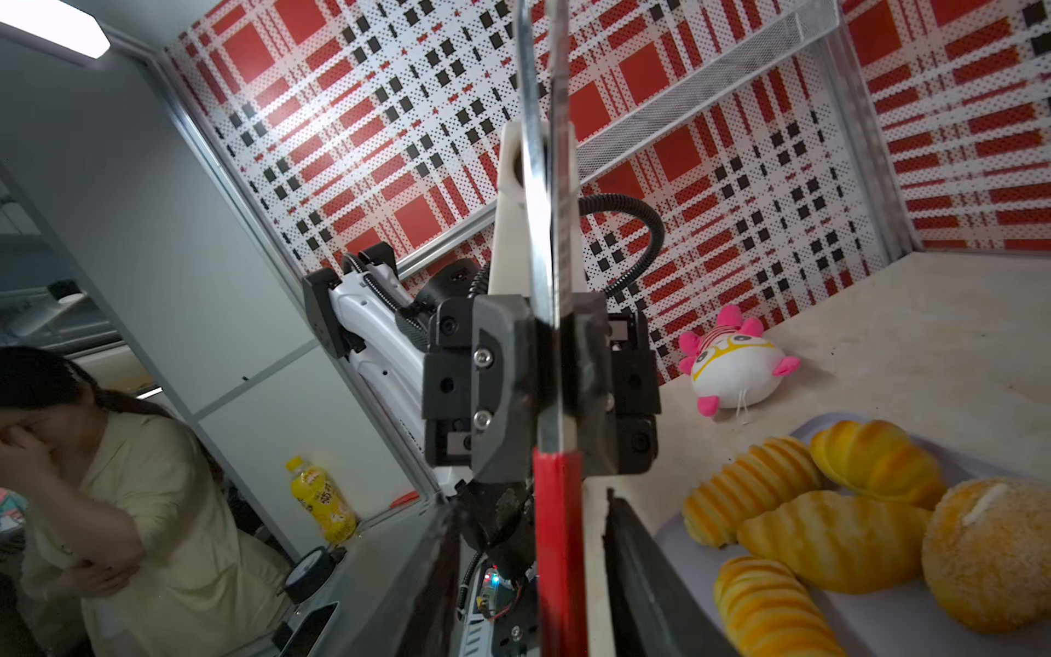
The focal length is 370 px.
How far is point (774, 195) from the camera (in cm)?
68.4
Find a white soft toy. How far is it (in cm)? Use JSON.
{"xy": [735, 363], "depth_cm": 49.7}
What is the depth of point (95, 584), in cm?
73.5
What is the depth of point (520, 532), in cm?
44.2
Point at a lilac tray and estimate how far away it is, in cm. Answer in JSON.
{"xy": [895, 621], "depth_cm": 25.6}
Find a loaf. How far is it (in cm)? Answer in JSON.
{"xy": [772, 473], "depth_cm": 36.5}
